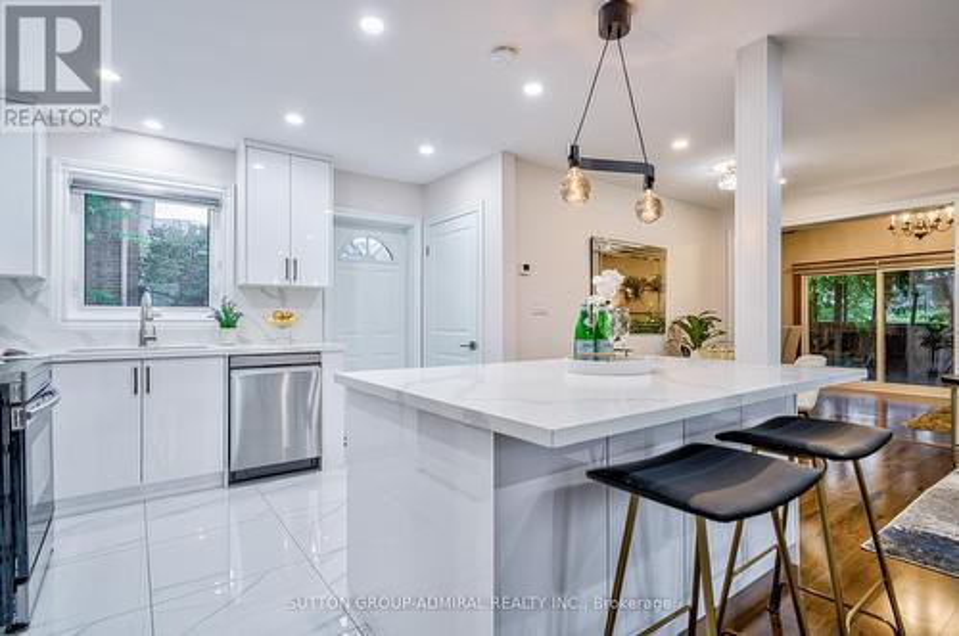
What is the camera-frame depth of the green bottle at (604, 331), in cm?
193.4
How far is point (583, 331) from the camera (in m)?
1.947
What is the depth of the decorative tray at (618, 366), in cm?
180.3
